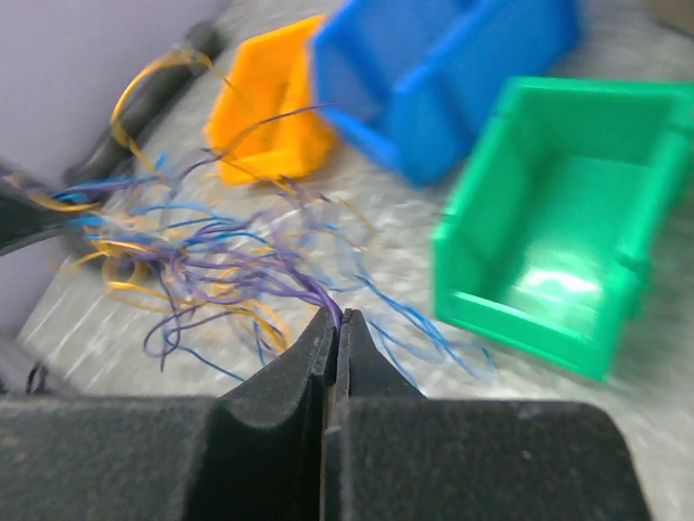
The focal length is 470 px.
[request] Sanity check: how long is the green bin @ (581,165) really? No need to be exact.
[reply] 18 cm
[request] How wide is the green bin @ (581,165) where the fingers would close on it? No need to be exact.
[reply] 12 cm
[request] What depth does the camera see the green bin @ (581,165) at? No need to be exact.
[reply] 37 cm
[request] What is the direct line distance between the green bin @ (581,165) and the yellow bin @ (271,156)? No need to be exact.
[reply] 30 cm
